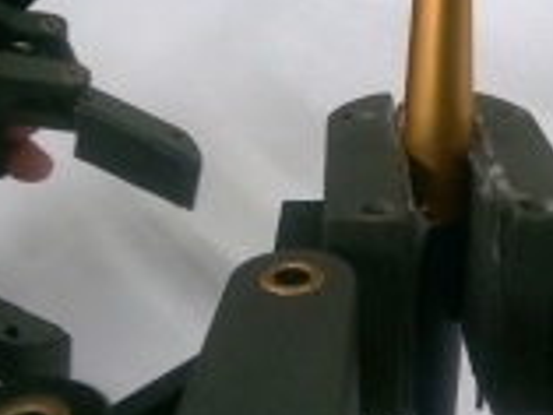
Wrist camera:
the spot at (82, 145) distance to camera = 235 mm.
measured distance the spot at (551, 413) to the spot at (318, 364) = 34 mm.
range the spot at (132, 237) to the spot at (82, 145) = 96 mm.
